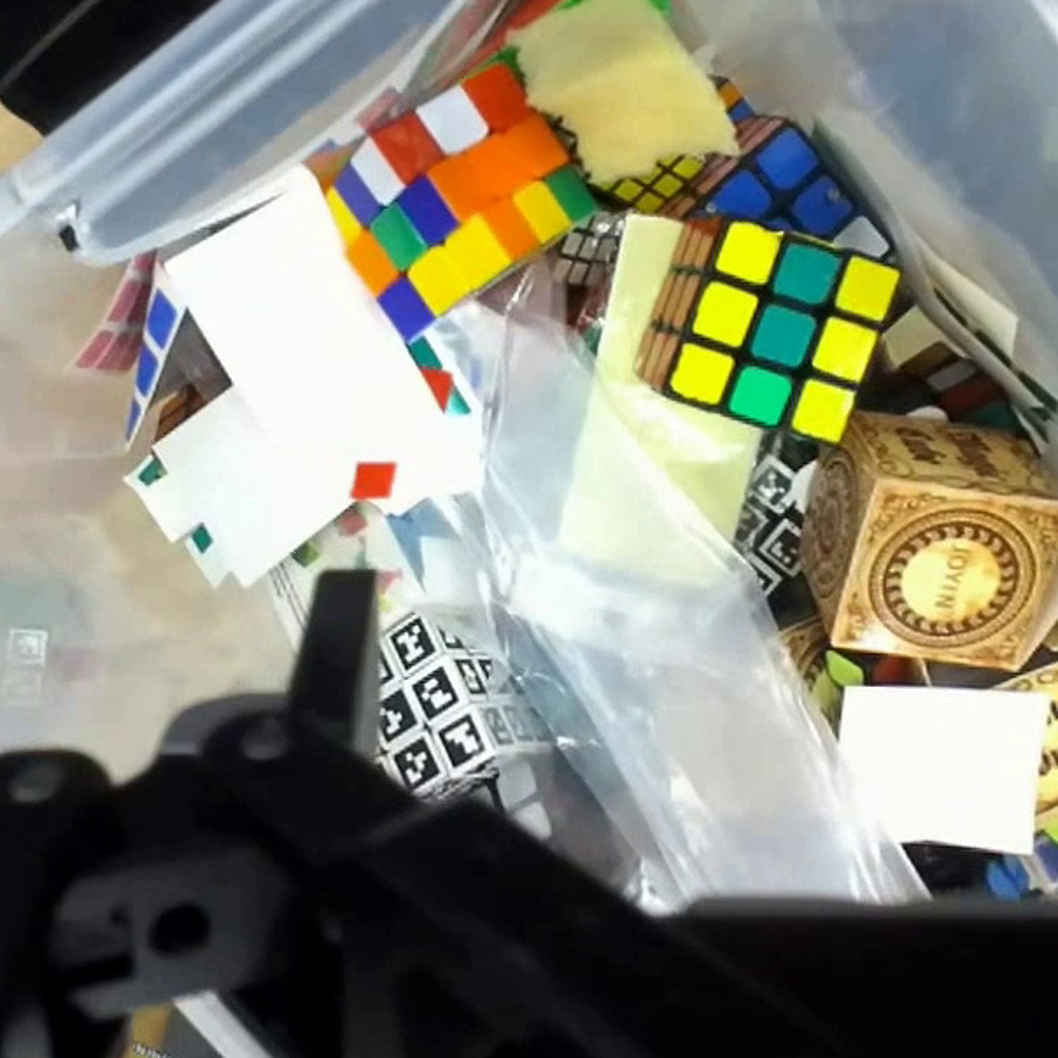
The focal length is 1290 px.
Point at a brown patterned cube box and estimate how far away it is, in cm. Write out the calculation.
Pixel: (938, 524)
Endpoints: (920, 655), (952, 424)
Size in pixels = √((952 − 920)² + (655 − 424)²) = 233 px
True size ≈ 7.4 cm
Depth = focal length × true size ÷ size in pixels = 1290 × 7.4 ÷ 233 = 41.0 cm
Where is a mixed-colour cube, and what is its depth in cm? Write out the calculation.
Pixel: (773, 305)
Endpoints: (734, 417), (799, 235)
Size in pixels = √((799 − 734)² + (417 − 235)²) = 193 px
True size ≈ 5.5 cm
Depth = focal length × true size ÷ size in pixels = 1290 × 5.5 ÷ 193 = 36.8 cm
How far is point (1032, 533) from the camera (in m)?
0.376
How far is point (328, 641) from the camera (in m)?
0.135
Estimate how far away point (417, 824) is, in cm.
9.6
